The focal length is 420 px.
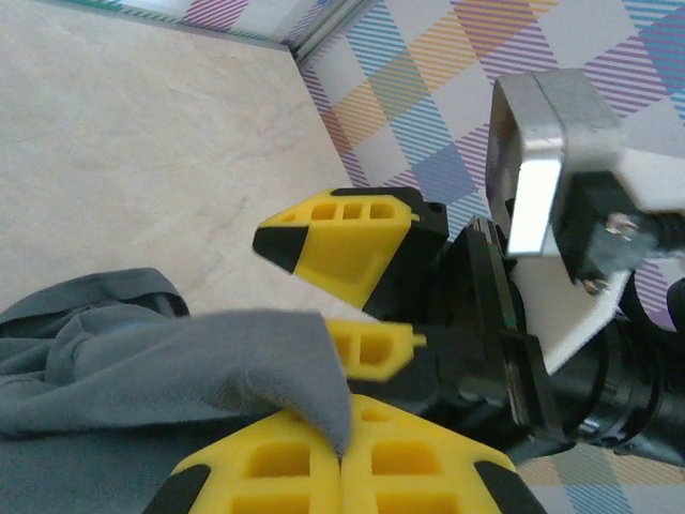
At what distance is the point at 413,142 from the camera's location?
718 mm

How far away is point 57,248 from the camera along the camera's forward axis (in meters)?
0.355

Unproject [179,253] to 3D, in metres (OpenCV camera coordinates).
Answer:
(-0.164, -0.005, 0.438)

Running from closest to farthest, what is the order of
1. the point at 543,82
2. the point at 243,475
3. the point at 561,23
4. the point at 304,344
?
the point at 243,475 < the point at 304,344 < the point at 543,82 < the point at 561,23

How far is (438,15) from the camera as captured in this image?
642mm

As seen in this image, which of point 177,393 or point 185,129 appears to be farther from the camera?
point 185,129

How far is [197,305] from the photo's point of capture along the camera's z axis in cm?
43.2

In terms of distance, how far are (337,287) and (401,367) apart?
7.3cm

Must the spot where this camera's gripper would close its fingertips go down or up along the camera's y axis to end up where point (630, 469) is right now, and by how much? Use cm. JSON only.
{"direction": "down", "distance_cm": 29.4}

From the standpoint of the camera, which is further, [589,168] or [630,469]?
[630,469]

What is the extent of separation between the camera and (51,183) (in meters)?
0.371

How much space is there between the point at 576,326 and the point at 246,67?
623 mm

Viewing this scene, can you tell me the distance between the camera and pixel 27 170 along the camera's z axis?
0.361 metres

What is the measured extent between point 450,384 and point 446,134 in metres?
0.633

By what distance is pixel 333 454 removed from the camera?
0.216ft

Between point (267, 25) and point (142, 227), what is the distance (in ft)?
1.447

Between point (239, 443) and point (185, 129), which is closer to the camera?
point (239, 443)

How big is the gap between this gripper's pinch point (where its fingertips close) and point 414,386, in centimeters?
2.8

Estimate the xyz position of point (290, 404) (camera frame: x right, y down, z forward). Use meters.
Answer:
(-0.009, 0.027, 0.079)

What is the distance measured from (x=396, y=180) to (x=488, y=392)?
2.192 feet

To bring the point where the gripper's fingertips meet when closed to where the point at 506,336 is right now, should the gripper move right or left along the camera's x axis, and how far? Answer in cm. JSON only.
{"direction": "right", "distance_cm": 5.2}

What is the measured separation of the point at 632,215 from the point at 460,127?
0.622 metres

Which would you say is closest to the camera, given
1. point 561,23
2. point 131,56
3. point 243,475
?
point 243,475

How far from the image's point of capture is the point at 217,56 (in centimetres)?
58.9

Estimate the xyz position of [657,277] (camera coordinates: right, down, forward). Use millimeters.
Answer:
(411, 25, 532)

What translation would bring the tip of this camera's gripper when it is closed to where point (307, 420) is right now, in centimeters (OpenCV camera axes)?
(-0.6, -0.5, -1.5)

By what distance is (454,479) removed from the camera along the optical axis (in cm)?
5.9
